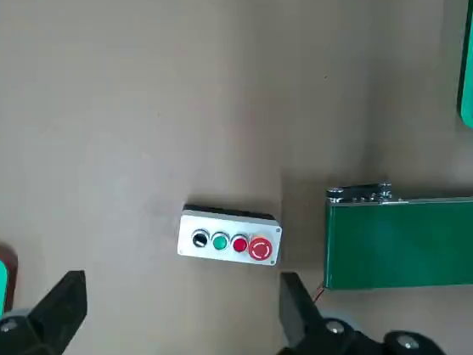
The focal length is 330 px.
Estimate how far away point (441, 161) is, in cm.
60.2
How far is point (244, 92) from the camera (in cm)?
57.7
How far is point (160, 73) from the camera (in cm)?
57.0
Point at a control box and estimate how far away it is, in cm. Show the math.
Location: (219, 233)
Edge pixels: (179, 229), (279, 241)
Apparent span = sqrt((279 - 179)^2 + (241 - 229)^2) = 101 px
Real span: about 16.8 cm
Depth = focal length * real span / apparent span = 330 * 16.8 / 101 = 54.9 cm
